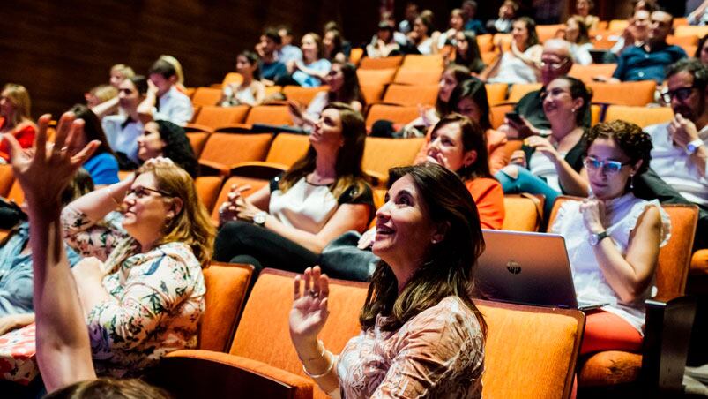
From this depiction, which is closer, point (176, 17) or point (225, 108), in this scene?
point (225, 108)

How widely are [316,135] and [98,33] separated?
3234 millimetres

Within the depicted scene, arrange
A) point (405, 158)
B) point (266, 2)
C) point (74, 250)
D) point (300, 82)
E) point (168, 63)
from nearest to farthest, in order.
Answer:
point (74, 250) → point (405, 158) → point (168, 63) → point (300, 82) → point (266, 2)

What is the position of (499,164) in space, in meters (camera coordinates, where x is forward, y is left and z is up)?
(2.36, -0.44, 0.11)

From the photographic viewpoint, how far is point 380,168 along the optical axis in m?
2.67

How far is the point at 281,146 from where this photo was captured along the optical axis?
302 cm

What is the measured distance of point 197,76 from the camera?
5719 mm

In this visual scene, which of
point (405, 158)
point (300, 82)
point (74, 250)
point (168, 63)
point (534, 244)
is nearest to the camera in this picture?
point (534, 244)

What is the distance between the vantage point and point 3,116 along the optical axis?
3.46 m

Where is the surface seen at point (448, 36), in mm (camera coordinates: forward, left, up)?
(5684, -688, 1186)

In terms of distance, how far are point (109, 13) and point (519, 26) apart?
256 centimetres

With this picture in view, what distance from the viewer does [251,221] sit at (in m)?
2.05

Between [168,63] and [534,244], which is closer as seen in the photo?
[534,244]

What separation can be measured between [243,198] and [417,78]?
256cm

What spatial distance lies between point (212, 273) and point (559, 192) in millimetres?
1042

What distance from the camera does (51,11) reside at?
15.0ft

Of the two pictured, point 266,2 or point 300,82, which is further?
point 266,2

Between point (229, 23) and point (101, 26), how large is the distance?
126cm

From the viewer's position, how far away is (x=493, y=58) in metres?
4.92

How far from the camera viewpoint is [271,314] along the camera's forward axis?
1.49 m

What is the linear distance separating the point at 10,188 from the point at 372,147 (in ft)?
4.35

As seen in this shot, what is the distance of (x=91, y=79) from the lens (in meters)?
4.82

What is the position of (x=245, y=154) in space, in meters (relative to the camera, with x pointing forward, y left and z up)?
(3.09, 0.43, 0.18)
